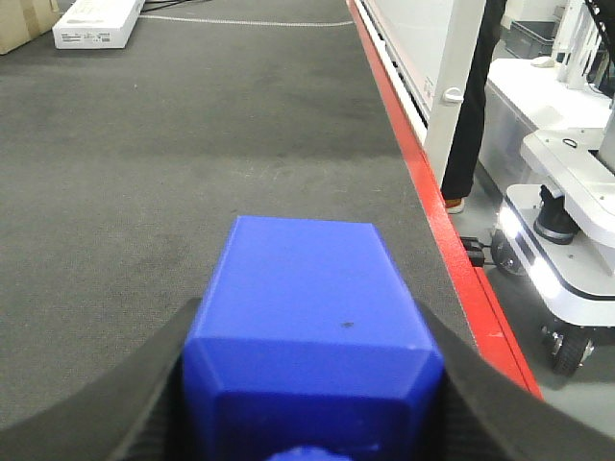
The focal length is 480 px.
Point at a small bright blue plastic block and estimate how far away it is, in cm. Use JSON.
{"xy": [303, 279], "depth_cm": 10.6}
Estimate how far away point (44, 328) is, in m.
0.413
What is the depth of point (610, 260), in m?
1.156
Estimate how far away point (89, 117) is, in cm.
75.6
